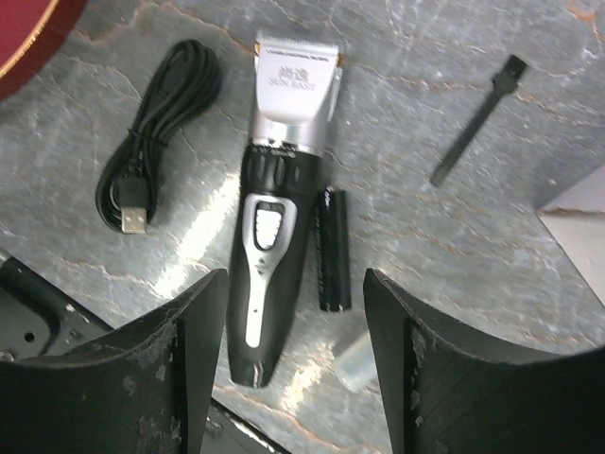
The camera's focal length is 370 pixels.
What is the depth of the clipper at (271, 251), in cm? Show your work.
True size ≈ 17.6 cm
Endpoints: (254, 387), (300, 41)
Size in pixels = √((300 - 254)² + (387 - 41)²) = 349 px
Depth = focal length · true size / size in pixels = 370 · 17.6 / 349 = 18.7 cm
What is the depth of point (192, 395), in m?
0.100
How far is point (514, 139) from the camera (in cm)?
20.1
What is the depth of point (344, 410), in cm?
22.0
